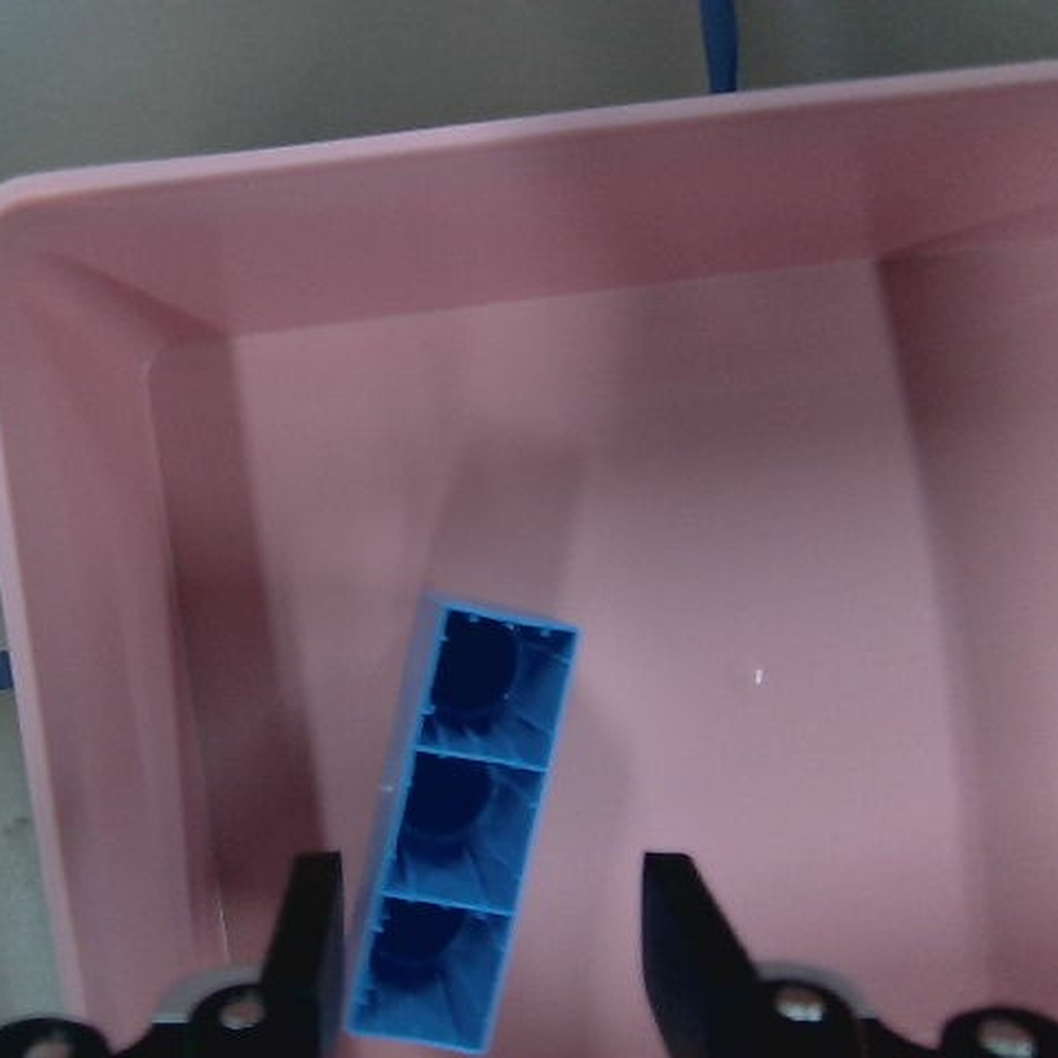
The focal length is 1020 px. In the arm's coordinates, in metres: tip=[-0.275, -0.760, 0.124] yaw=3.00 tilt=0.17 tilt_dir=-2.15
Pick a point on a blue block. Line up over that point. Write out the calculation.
Blue block: pixel (488, 671)
Where the gripper would land: (443, 768)
Error right in the image ≈ 0.013 m
Error up in the image ≈ 0.025 m
Image right, in the arm's axes = (cos(yaw), sin(yaw)) = (cos(3.00), sin(3.00)) = (-0.990, 0.141)
Image up, in the arm's axes = (-sin(yaw), cos(yaw)) = (-0.141, -0.990)
Move = error right × image right + error up × image up = 0.013 × (-0.990, 0.141) + 0.025 × (-0.141, -0.990) = (-0.016, -0.023) m
Target = tip + move = (-0.275, -0.760) + (-0.016, -0.023) = (-0.291, -0.783) m
Distance to move = √((-0.016)² + (-0.023)²) = 0.028 m
Lined up before the move (within 0.02 m)? 0.028 ≥ 0.02, so no
